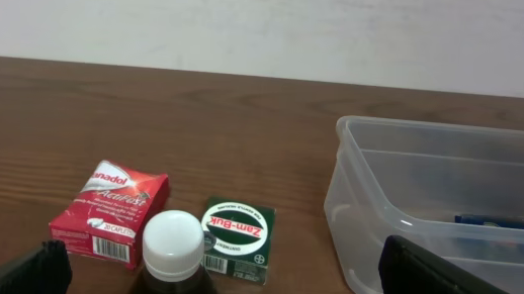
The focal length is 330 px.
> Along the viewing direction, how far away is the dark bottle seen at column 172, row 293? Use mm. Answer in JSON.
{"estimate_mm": 164}
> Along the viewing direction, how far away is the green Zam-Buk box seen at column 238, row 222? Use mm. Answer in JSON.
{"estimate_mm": 279}
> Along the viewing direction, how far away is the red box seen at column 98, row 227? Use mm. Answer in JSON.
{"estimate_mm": 253}
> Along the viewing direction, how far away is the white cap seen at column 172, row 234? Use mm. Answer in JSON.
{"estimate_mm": 159}
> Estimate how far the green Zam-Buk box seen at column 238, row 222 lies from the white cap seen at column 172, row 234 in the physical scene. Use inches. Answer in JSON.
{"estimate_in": 5.1}
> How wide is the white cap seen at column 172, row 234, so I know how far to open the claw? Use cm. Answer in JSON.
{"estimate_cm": 2.9}
